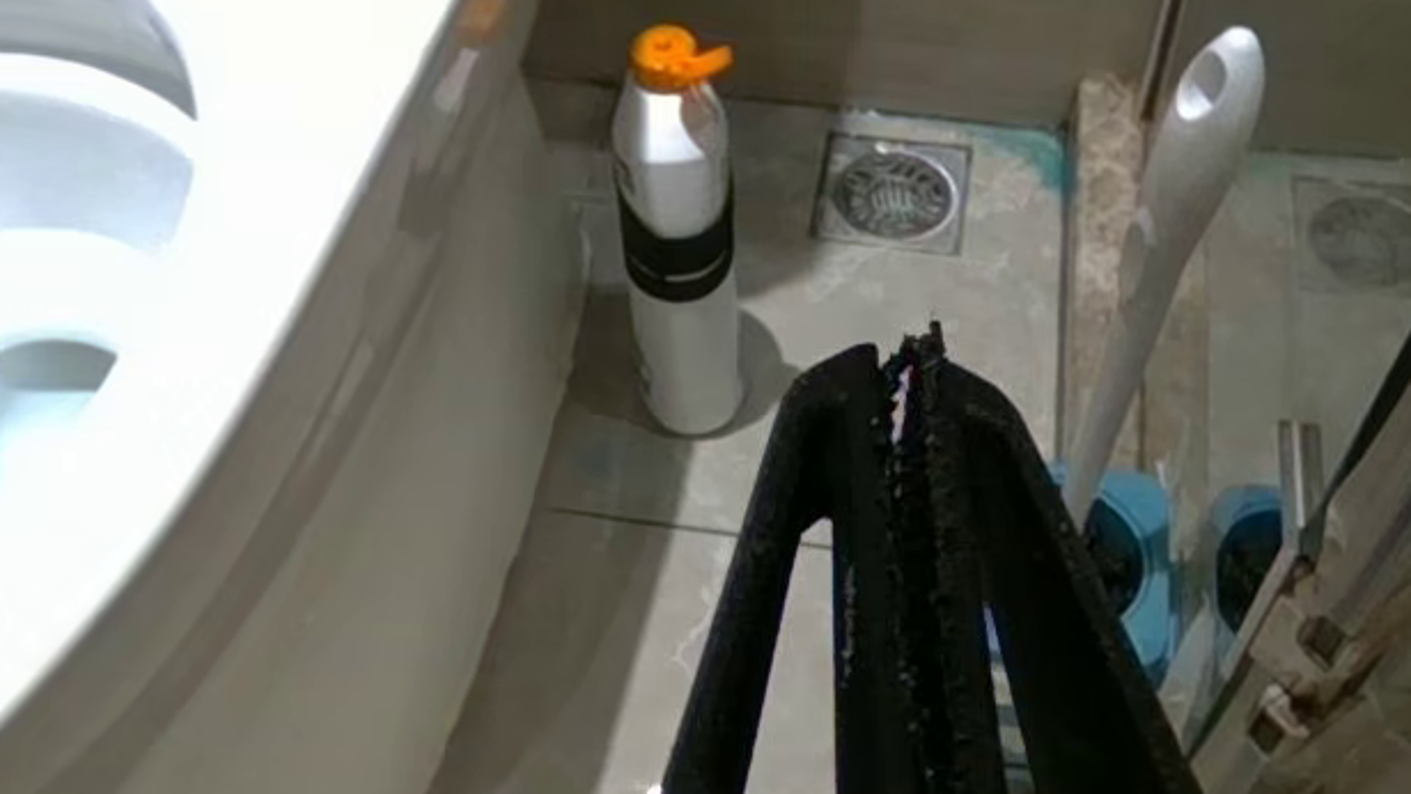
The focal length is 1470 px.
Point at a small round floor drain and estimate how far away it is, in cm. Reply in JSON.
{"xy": [886, 191], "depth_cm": 96.6}
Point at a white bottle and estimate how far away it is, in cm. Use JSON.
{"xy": [673, 122], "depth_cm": 68.4}
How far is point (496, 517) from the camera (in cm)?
80.1
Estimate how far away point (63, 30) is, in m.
0.563
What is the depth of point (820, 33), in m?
0.959
